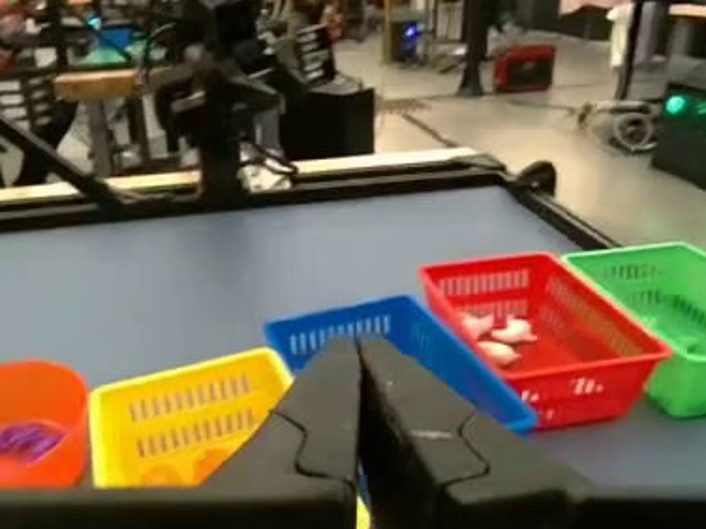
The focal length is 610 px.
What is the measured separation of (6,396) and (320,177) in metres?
0.556

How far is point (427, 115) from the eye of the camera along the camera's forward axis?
4096mm

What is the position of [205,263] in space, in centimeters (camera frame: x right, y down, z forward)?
(-15.6, -0.1, 63.2)

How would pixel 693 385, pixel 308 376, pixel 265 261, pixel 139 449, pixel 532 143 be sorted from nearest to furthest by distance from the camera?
pixel 308 376, pixel 139 449, pixel 693 385, pixel 265 261, pixel 532 143

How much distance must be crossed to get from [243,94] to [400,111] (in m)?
3.562

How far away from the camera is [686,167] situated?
3.136m

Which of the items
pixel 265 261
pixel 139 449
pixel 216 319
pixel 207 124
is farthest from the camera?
pixel 265 261

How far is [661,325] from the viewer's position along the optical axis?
19.91 inches

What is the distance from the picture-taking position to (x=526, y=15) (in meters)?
4.534

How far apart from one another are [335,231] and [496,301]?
0.831 ft

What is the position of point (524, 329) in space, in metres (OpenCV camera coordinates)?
(0.131, 0.050, 0.484)

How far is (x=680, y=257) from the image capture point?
518 millimetres

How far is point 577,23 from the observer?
4573mm

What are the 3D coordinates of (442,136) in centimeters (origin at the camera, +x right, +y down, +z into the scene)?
(50.8, -74.9, 363.7)

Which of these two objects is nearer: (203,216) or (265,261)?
(265,261)

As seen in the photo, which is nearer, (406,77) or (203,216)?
(203,216)

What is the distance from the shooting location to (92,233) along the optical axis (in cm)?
72.0

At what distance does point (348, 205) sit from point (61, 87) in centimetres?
172.9

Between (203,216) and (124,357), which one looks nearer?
(124,357)

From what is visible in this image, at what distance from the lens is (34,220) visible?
2.418 ft

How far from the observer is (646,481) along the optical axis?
14.14 inches

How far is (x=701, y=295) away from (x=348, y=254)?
0.316m

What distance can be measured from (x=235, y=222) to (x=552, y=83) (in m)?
4.434
